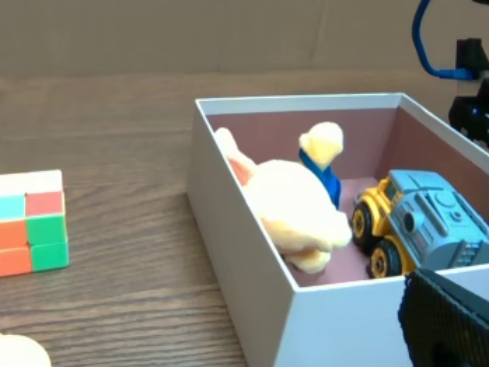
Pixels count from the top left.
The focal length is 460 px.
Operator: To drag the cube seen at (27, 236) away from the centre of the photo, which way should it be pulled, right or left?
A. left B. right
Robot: A
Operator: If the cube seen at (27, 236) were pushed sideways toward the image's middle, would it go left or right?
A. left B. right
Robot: B
